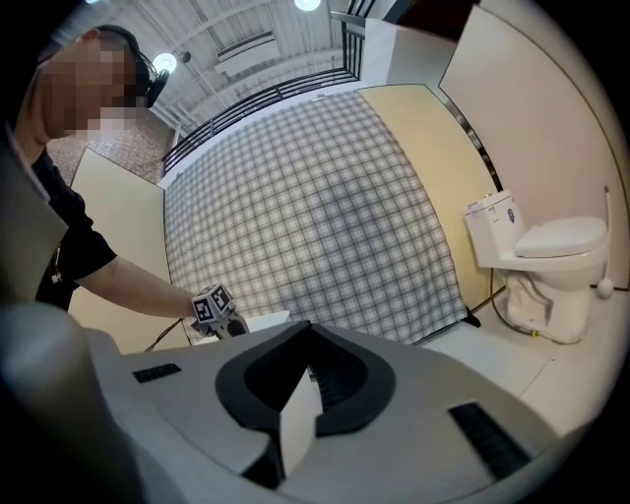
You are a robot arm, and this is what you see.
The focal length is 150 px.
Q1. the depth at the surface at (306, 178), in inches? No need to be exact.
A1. Close to 31 in.

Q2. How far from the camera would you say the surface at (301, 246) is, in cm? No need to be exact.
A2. About 76 cm.

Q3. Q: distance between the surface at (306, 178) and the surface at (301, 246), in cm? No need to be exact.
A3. 38 cm

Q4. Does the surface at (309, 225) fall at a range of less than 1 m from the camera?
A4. yes

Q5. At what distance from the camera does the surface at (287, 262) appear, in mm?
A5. Estimated at 766 mm.

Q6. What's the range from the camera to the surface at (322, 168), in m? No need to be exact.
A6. About 0.78 m from the camera.

